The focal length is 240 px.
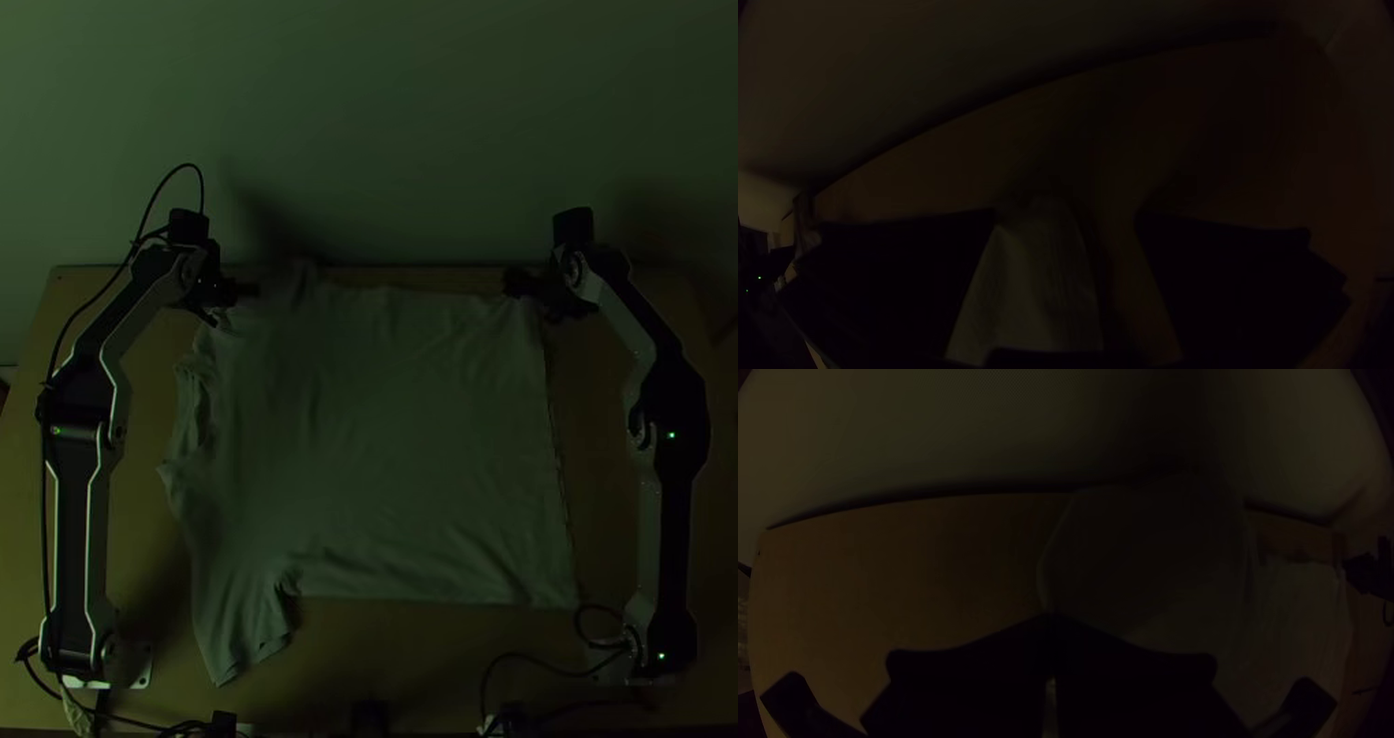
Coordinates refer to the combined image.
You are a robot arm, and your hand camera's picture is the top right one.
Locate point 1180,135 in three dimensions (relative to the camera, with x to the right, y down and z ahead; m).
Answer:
(0.063, -0.011, 0.117)

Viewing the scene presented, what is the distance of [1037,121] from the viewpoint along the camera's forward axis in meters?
0.135

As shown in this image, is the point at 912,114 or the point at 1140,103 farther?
the point at 912,114

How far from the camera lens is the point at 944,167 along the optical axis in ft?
0.460

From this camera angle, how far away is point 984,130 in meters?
0.141

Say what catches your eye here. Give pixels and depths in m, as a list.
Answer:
- t-shirt (1031,288): 0.098 m

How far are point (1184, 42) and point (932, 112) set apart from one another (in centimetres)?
20.6

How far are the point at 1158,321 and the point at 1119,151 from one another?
9.3cm

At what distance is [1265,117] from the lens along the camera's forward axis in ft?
0.355

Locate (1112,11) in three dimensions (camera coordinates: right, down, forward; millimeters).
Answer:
(31, -93, 127)

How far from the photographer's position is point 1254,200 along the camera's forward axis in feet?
0.324

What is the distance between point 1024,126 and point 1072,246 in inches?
2.88

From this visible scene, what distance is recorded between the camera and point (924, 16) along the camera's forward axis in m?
0.096

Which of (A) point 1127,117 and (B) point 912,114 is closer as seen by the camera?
(A) point 1127,117

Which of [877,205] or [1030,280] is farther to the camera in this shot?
[877,205]

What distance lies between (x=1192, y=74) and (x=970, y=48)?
13.9cm

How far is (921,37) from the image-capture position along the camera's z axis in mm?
108

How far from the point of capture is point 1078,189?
0.121 meters
